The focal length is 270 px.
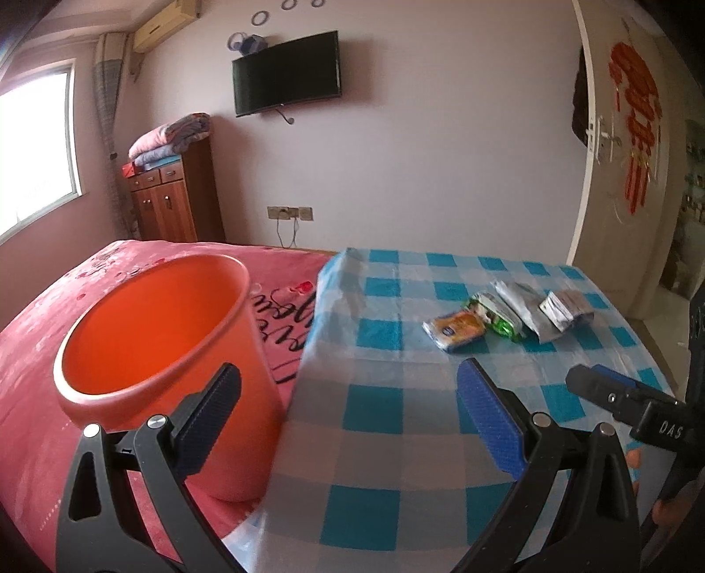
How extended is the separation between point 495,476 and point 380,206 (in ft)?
5.024

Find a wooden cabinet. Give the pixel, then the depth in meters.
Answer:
[174, 200], 1.586 meters

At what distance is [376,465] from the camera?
0.198 meters

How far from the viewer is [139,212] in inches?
69.21

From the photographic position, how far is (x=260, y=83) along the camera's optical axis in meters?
1.204

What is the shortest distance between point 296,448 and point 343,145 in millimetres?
1542

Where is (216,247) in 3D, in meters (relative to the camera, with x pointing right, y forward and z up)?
(-0.481, 0.886, 0.144)

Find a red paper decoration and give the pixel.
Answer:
[634,118]

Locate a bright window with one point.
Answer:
(33,150)

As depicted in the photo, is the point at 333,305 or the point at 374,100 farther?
the point at 374,100

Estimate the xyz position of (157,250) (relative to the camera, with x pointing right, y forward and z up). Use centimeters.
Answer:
(-82.4, 94.5, 16.3)

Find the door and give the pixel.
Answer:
(616, 211)

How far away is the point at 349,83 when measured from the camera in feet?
3.908

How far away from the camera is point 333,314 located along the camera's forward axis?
0.373m

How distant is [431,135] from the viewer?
124.5cm

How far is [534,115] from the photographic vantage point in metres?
0.964

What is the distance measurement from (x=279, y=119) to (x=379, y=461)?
1.755 m

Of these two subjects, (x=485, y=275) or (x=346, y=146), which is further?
(x=346, y=146)

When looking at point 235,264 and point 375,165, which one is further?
point 375,165

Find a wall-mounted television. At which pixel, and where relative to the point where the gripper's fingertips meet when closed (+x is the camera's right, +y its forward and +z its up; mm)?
[286,73], offset (-357, 1015, 1245)

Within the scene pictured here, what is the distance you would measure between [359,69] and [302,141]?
0.559 m

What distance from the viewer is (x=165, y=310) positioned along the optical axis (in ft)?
0.902
